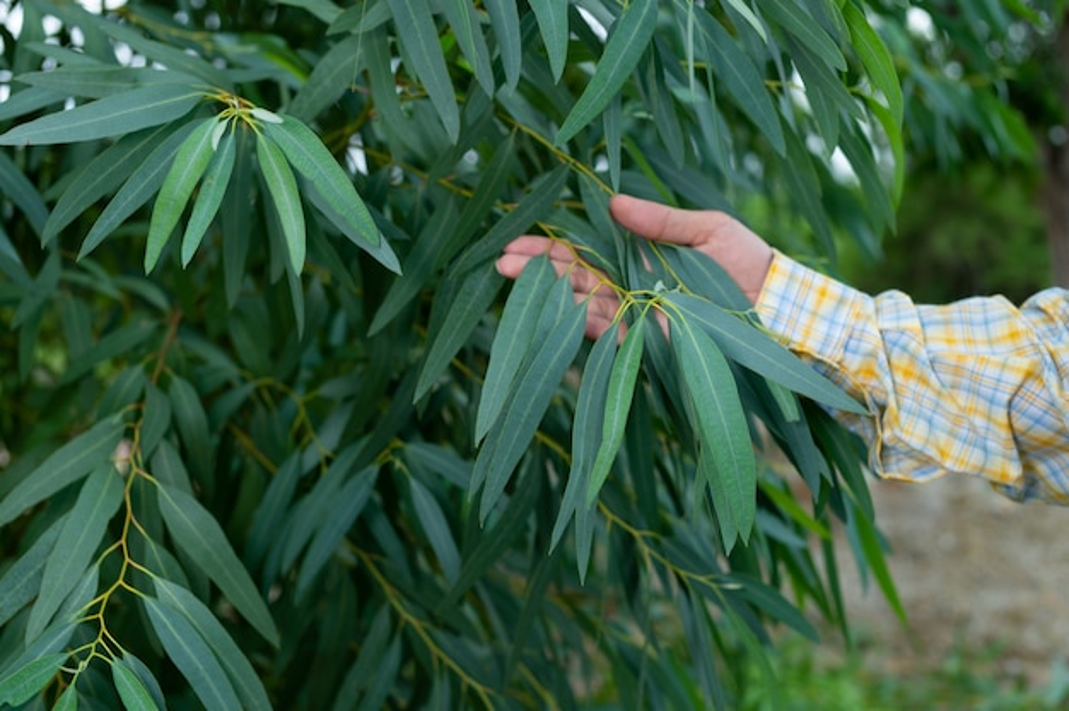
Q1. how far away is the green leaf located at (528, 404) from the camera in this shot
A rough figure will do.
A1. 1104 millimeters

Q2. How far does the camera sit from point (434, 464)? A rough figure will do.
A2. 1369 millimeters

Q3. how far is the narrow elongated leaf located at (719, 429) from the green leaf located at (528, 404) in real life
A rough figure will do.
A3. 130 millimeters

